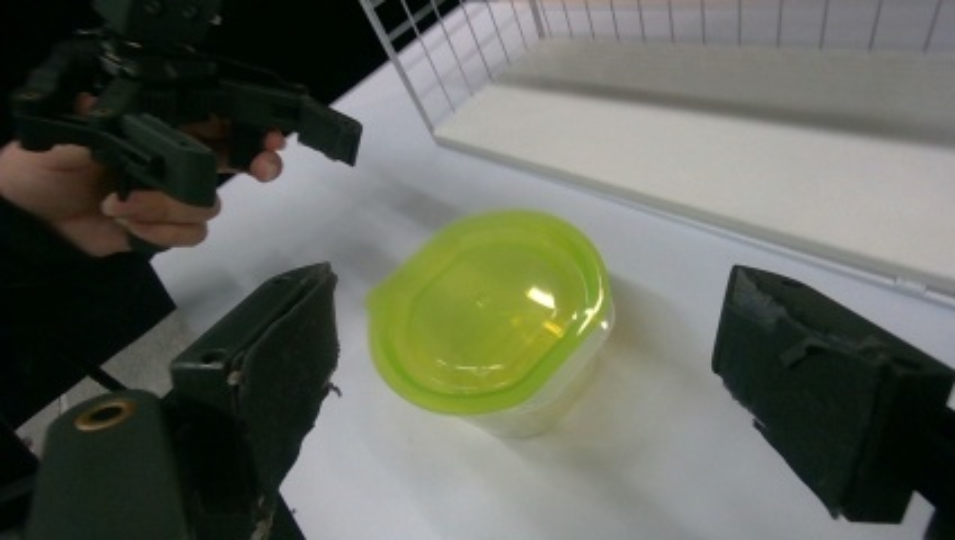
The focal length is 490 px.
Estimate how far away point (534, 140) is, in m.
0.359
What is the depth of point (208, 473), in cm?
6.7
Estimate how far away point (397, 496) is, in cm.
23.2
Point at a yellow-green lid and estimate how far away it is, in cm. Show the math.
Position in the image: (485, 309)
Endpoints: (397, 391), (578, 232)
Size in pixels = sqrt((578 - 397)**2 + (391 - 232)**2) = 241 px
Physical size ~ 9.8 cm
Depth = focal length * physical size / size in pixels = 490 * 9.8 / 241 = 19.9 cm
